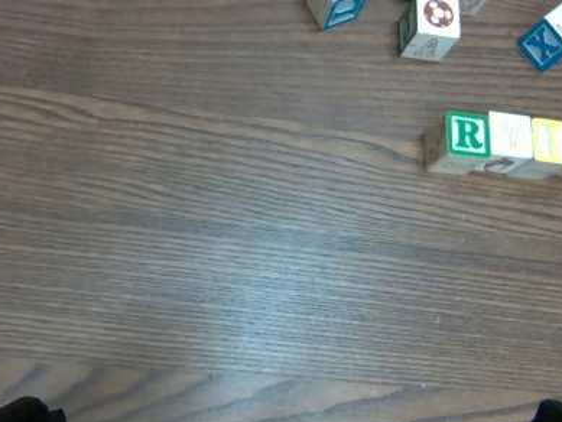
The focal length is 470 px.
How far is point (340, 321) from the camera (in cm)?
29.1
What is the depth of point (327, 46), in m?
0.323
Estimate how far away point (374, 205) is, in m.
0.308
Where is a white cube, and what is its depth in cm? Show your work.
Pixel: (429, 22)
Edges: (399, 30), (460, 30)
Size in the image = 460 - 399 = 61 px
True size ~ 4.0 cm
Depth = focal length * true size / size in the image = 470 * 4.0 / 61 = 30.8 cm
